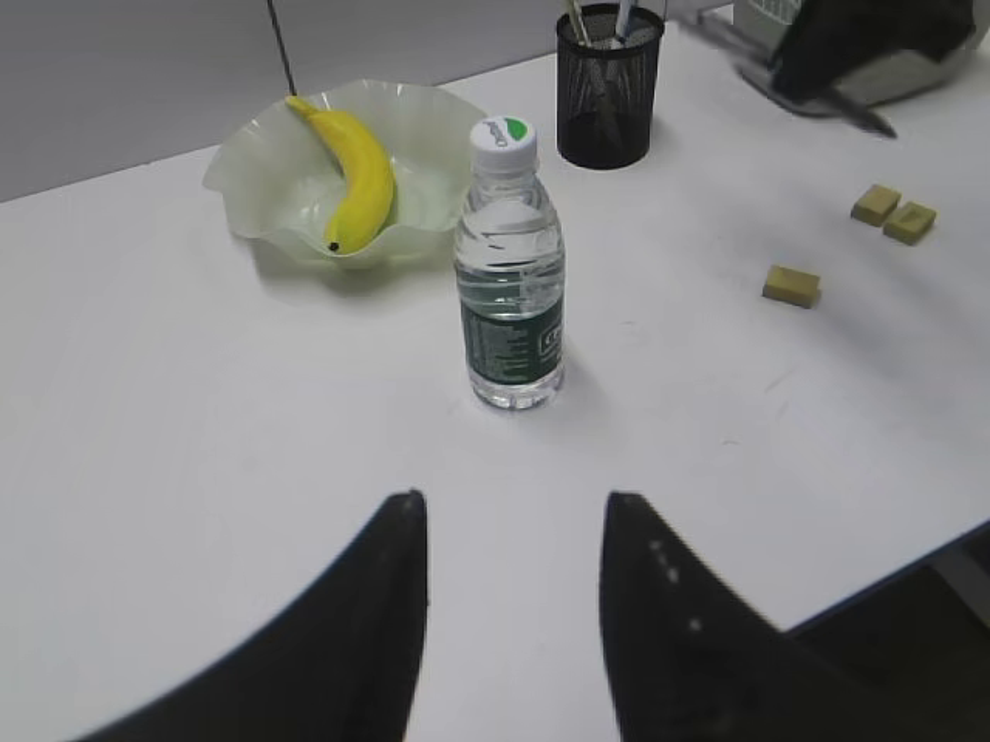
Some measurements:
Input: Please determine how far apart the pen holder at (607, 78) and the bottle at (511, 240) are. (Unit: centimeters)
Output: 26.0 centimeters
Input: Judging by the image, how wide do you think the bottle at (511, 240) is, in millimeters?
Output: 55 millimeters
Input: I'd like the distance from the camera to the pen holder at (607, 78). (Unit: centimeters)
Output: 56.9 centimeters
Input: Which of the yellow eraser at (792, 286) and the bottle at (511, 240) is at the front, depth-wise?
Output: the bottle
